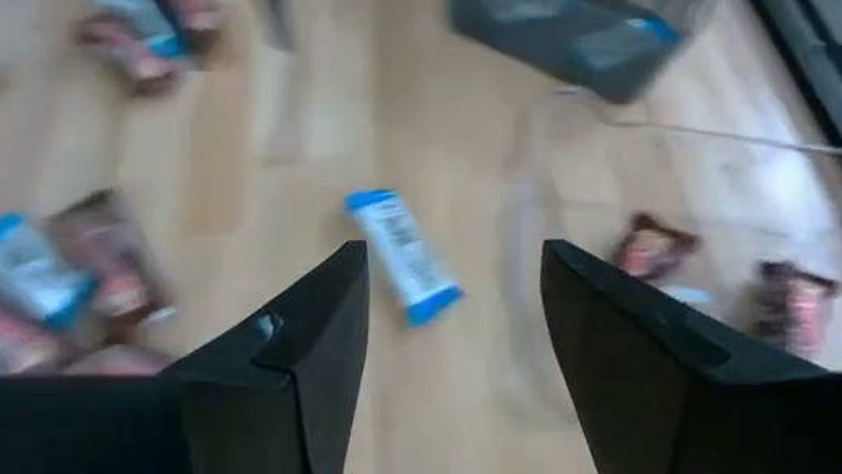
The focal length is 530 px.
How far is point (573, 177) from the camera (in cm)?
38.2
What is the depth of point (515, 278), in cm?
34.0
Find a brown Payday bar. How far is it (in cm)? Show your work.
Position in the image: (654, 247)
Edge pixels: (624, 238), (680, 263)
Apparent span = √((680 − 624)² + (263 − 238)²) = 61 px
Physical span ≈ 3.6 cm
Distance from the camera = focal length × physical span / apparent span = 530 × 3.6 / 61 = 31.3 cm
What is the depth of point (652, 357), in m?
0.067
